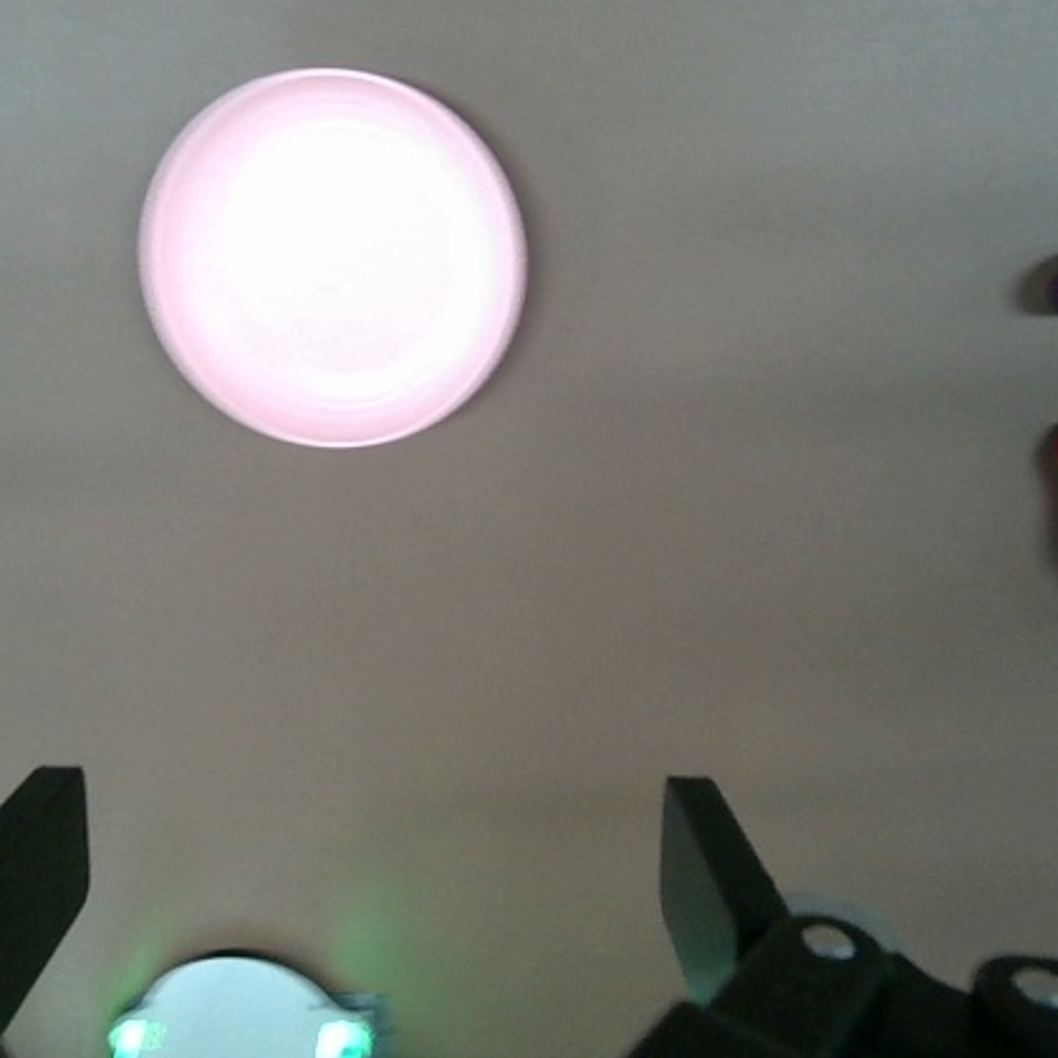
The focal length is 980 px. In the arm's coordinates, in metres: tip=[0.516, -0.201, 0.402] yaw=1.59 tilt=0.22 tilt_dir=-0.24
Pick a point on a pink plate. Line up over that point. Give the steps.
Pink plate: at (332, 243)
Where the gripper would land: (457, 365)
Offset right in the image ~ -0.067 m
Offset up in the image ~ 0.066 m
Image right, in the arm's axes = (cos(yaw), sin(yaw)) = (cos(1.59), sin(1.59)) = (-0.019, 1.000)
Image up, in the arm's axes = (-sin(yaw), cos(yaw)) = (-1.000, -0.019)
Move = offset right * image right + offset up * image up = -0.067 * (-0.019, 1.000) + 0.066 * (-1.000, -0.019) = (-0.065, -0.068) m
Target = tip + move = (0.516, -0.201) + (-0.065, -0.068) = (0.451, -0.269) m
Distance to move = sqrt((-0.065)**2 + (-0.068)**2) = 0.094 m
Lined up before moving (within 0.02 m)? 0.094 >= 0.02, so no
